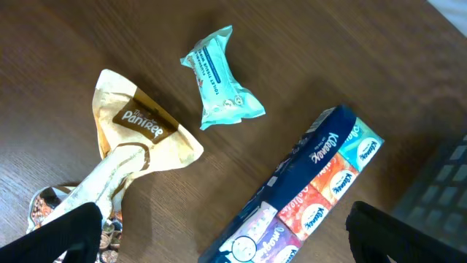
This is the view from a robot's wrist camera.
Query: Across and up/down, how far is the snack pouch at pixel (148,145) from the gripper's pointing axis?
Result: 3.8 inches left, 2.4 inches down.
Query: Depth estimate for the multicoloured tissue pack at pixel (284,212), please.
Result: 10.5 inches.
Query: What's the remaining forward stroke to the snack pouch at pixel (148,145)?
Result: 6.5 inches.
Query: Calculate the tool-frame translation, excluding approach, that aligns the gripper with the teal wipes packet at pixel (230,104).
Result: 0.1 inches left, 0.9 inches down.
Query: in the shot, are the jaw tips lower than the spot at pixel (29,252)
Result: No.
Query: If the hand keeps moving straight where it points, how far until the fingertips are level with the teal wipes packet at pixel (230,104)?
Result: 7.8 inches.
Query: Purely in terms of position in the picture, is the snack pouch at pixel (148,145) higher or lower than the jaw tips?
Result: Higher.
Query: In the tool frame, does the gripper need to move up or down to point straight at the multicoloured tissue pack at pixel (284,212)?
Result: Down.
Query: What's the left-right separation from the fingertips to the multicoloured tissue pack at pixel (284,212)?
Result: 2.3 inches right.
